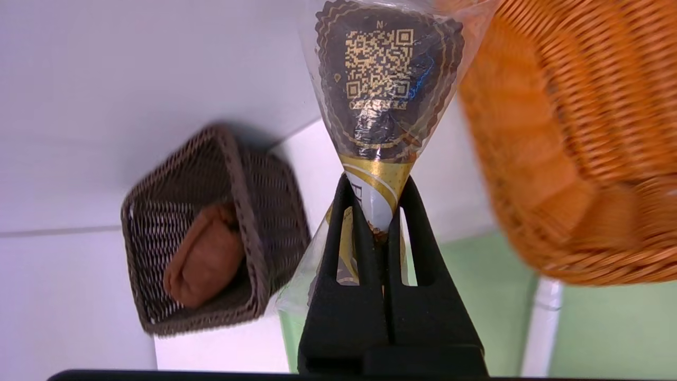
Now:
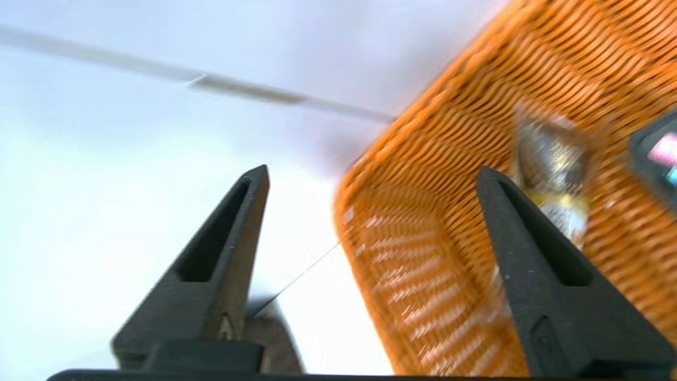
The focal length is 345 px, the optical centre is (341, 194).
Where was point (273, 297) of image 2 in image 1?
[278, 141]
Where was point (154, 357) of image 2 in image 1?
on the gripper
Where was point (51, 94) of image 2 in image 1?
out of view
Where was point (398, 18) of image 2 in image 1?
out of view
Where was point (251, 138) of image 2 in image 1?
out of view
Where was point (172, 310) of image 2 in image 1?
on the gripper
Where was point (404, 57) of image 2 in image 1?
out of view
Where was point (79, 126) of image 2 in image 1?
out of view
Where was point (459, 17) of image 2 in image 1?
out of view
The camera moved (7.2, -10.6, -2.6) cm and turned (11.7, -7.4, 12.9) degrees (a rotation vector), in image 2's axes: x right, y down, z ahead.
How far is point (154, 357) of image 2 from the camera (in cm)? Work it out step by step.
In image 1: it moves with the camera, so can't triangulate
Depth by eye ≈ 6.1 cm
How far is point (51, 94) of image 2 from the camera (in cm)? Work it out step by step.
In image 1: out of view, so can't triangulate
Depth by eye ≈ 11.7 cm
